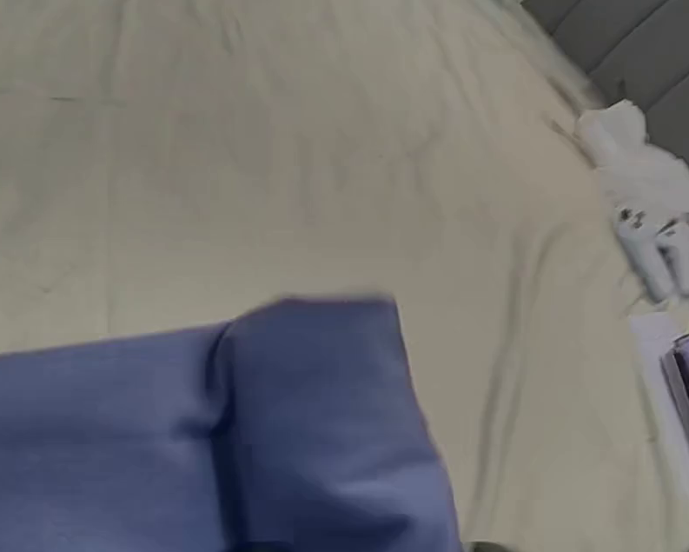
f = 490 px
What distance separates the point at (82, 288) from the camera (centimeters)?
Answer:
19.6
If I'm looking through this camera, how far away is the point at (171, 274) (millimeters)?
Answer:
223
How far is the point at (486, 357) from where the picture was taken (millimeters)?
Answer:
304
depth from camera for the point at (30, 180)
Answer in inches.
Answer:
8.2
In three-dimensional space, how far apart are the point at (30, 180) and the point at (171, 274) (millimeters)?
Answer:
87
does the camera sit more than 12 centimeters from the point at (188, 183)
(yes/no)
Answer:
Yes.
